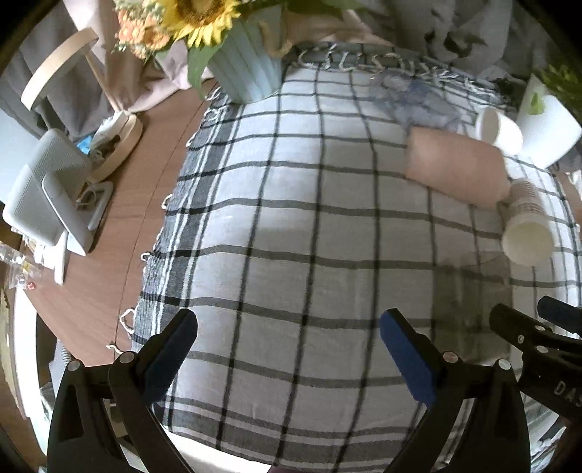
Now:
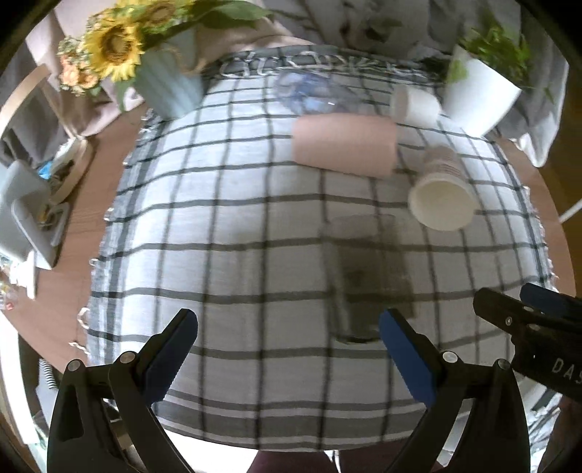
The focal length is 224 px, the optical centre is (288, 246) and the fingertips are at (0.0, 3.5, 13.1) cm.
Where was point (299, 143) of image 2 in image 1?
[417, 157]
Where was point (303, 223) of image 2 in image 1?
[413, 244]
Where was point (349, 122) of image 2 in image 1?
[465, 145]
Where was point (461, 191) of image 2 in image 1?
[548, 233]
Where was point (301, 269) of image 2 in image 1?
[412, 296]
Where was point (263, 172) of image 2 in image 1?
[369, 180]
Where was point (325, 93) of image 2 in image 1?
[433, 106]
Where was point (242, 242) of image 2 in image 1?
[351, 259]
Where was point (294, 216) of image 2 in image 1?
[404, 236]
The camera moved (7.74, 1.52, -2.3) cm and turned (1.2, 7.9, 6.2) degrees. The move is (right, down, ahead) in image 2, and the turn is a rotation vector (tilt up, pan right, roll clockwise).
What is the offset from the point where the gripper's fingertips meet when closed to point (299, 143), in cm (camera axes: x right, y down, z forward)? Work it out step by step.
Match in image 1: (417, 157)
Lens distortion: too large to triangulate
Estimated depth: about 21.5 cm
Right of the camera: about 1.1 cm
Down from the camera: about -10.8 cm
Offset = (right, down, depth) - fingertips = (1.1, -10.8, 21.5) - (0.0, 3.5, 13.1) = (1.1, -14.3, 8.4) cm
Between the fingers? no
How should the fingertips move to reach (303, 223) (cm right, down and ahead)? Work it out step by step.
Match in image 1: (413, 244)
Lens distortion: too large to triangulate
Estimated depth: about 22.9 cm
Right of the camera = (x - centre x) * depth / focal length = (303 - 288) * 22.9 / 224 = 1.5 cm
Down from the camera = (y - centre y) * depth / focal length = (223 - 246) * 22.9 / 224 = -2.4 cm
Offset = (right, down, depth) - fingertips = (1.5, -2.4, 22.9) - (0.0, 3.5, 13.1) = (1.5, -5.9, 9.8) cm
Between the fingers? no
